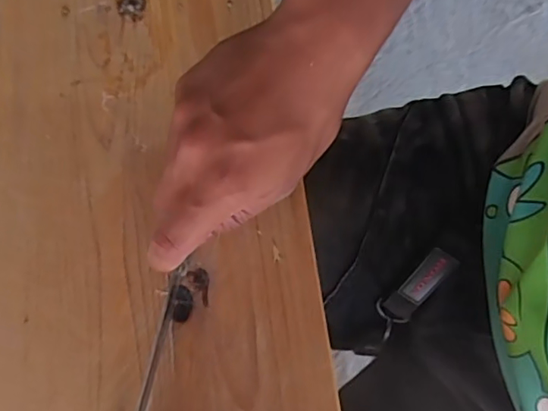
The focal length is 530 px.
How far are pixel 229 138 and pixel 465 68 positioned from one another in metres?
1.228

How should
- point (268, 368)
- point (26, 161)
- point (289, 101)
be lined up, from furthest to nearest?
point (26, 161), point (268, 368), point (289, 101)

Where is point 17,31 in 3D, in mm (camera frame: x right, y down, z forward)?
(-188, -128, 387)

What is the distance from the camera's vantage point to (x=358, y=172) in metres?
0.438

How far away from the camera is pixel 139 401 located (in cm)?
29.7

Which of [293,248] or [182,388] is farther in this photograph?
[293,248]

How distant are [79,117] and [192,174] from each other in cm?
13.2

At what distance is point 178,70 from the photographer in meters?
0.390

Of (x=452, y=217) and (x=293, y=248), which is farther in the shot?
(x=452, y=217)

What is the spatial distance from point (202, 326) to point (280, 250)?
7.1 cm

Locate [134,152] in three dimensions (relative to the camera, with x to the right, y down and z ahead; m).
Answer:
(-0.095, -0.036, 0.360)

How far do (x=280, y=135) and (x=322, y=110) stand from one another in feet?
0.092

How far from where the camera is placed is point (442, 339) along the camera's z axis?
43.6cm

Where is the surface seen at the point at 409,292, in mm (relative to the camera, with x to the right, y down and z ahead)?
(110, 72, 442)

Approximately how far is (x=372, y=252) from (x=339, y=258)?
2.6 cm

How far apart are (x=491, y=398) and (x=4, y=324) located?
35.4 cm

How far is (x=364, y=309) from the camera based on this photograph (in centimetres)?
46.6

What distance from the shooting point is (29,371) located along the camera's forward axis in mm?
292

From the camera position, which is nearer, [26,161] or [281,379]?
[281,379]

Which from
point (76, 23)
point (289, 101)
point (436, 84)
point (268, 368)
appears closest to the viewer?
point (289, 101)

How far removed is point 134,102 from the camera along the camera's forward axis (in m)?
0.375

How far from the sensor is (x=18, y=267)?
1.026 ft

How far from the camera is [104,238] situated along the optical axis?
33.1cm
